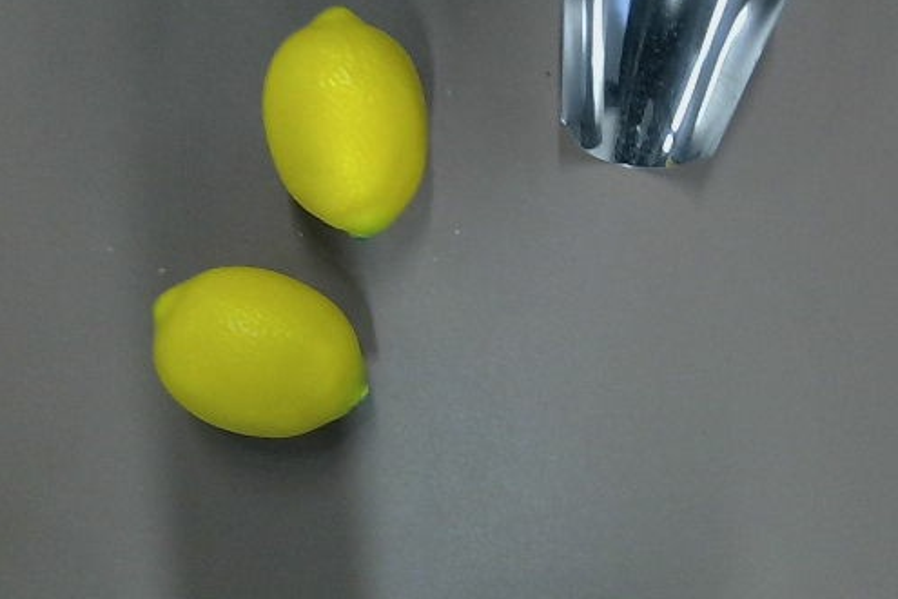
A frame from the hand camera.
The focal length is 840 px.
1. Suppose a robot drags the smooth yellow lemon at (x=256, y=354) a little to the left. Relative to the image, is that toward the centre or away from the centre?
away from the centre
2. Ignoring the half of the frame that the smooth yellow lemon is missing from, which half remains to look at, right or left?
left
